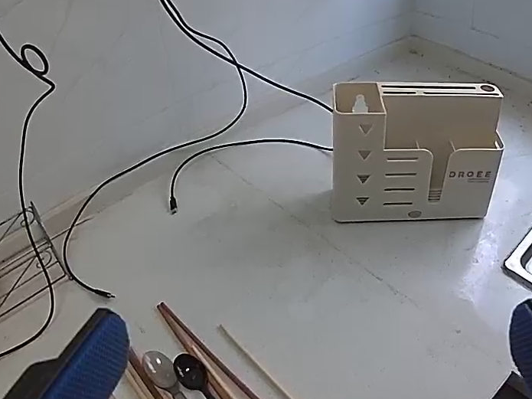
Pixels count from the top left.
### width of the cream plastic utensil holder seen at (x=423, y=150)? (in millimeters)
approximately 209 mm

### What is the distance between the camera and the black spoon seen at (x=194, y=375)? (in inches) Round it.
approximately 17 in

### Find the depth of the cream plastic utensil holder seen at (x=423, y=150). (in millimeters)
approximately 550 mm

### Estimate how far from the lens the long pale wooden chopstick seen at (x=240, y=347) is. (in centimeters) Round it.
approximately 48 cm

